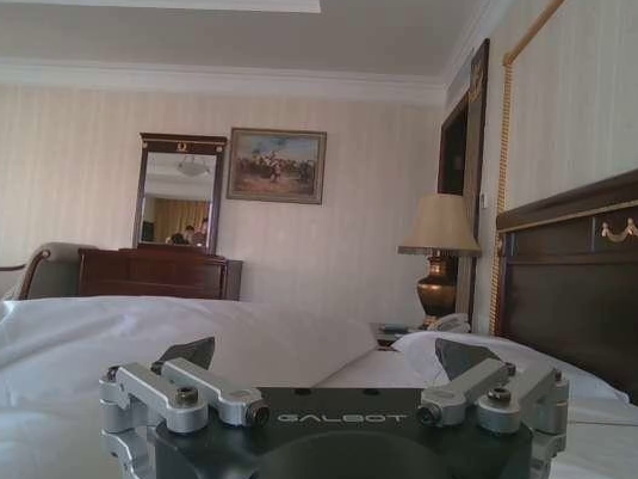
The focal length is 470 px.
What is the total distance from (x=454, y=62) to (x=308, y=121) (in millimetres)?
1212

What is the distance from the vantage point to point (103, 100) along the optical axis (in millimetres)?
3977

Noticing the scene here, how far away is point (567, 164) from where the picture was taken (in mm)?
1585

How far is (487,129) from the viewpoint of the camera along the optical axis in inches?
100.40

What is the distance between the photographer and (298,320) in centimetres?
117.4

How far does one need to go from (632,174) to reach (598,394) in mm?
521

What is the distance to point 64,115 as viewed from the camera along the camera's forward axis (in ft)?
13.079

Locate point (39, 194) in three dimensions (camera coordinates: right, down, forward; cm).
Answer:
(-242.9, -39.4, 395.7)

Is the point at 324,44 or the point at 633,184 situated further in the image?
the point at 324,44

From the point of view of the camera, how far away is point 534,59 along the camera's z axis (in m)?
1.945

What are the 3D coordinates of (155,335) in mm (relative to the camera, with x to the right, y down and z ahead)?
(-278, 163, 784)

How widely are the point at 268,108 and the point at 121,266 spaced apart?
1744 mm

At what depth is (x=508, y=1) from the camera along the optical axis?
7.732 feet

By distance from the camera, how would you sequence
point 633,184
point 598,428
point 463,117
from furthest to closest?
point 463,117
point 633,184
point 598,428

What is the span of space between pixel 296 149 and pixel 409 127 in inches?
37.16

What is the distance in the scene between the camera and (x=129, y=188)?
392.5cm

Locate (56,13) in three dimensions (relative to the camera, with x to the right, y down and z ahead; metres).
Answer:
(-1.816, -1.562, 3.144)

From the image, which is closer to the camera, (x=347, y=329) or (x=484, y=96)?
(x=347, y=329)

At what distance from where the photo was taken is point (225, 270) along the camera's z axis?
3.381m

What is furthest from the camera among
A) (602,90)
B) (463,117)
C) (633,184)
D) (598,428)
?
(463,117)

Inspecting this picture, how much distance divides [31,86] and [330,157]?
2727 mm

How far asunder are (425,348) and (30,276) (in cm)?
285.4

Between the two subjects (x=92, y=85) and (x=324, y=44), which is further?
(x=92, y=85)
